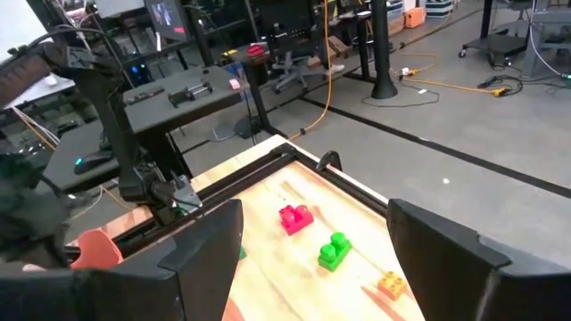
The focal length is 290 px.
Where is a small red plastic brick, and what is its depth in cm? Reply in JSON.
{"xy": [296, 218], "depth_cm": 60.2}
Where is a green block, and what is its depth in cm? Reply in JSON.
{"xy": [334, 251], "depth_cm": 50.3}
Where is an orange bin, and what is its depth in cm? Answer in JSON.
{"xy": [415, 14], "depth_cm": 450.0}
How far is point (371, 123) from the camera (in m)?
2.607
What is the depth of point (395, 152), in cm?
216.0
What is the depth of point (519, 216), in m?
1.479
